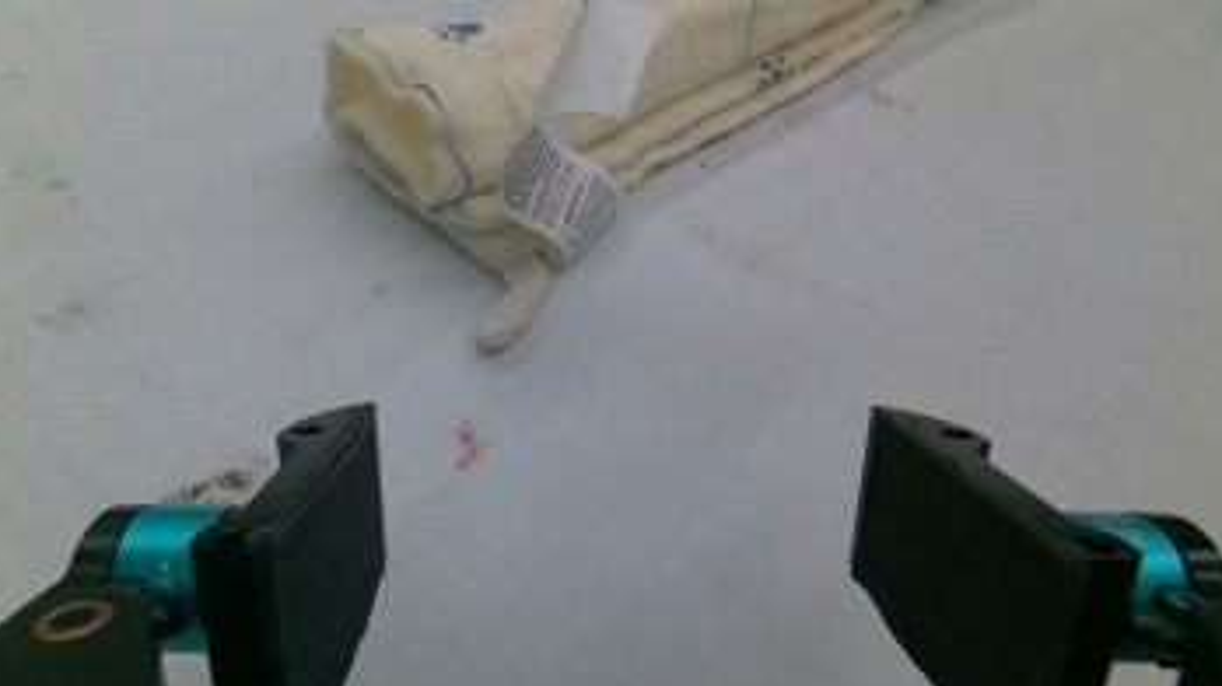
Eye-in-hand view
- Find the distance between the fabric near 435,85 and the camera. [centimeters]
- Around 18.3 centimeters
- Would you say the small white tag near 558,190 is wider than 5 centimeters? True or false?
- False
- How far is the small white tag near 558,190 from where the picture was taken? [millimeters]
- Around 180 millimeters
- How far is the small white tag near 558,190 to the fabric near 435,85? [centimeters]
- Around 4.0 centimeters
